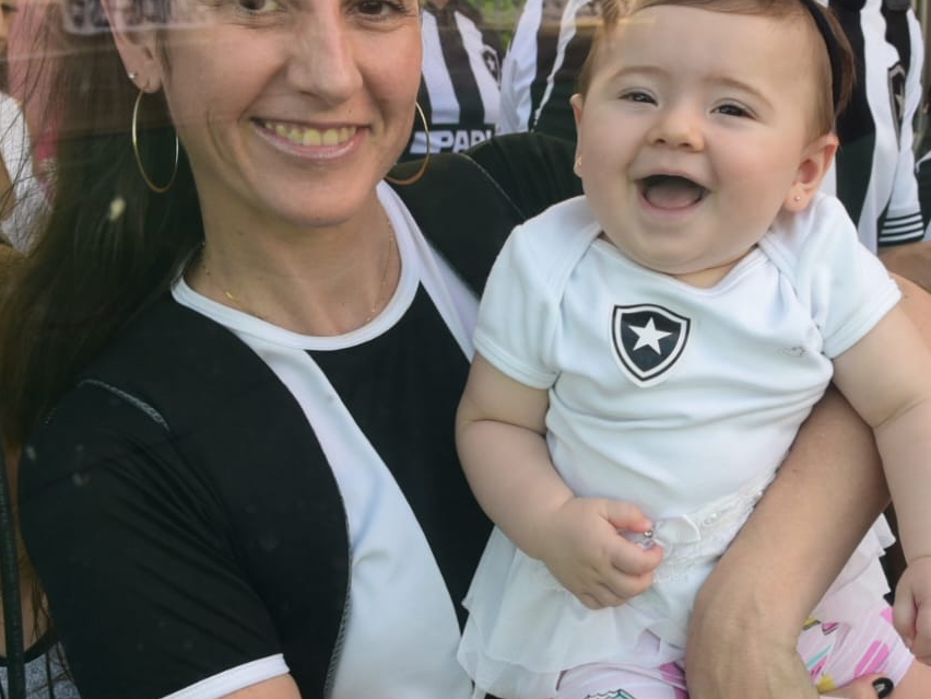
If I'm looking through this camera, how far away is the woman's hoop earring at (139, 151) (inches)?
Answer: roughly 34.0 inches
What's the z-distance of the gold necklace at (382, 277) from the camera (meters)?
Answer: roughly 0.946 meters
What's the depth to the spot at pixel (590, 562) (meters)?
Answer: roughly 0.840 meters
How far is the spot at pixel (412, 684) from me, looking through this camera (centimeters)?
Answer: roughly 87.1 centimeters
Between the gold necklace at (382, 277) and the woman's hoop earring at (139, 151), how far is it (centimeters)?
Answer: roughly 15.8 centimeters
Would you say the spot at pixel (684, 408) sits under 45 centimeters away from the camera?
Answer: no
